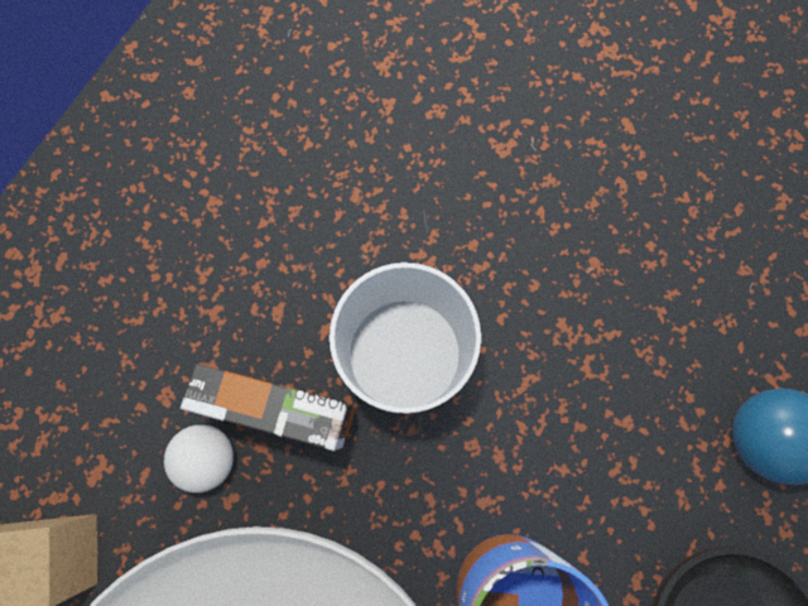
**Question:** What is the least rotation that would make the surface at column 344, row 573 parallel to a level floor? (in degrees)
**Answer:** 44

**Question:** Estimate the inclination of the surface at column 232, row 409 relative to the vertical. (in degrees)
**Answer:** 90

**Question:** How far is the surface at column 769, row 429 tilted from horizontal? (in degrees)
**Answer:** 48

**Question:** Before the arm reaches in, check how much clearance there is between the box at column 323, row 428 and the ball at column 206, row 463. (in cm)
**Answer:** 0.9

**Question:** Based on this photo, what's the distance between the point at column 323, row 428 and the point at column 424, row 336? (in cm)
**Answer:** 10.5

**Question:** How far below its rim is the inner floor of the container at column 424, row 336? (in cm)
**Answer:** 8.2

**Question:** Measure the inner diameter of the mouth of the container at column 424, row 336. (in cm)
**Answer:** 7.5

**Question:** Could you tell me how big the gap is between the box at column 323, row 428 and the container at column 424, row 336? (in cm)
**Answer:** 0.8

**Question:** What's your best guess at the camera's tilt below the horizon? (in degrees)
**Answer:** 79

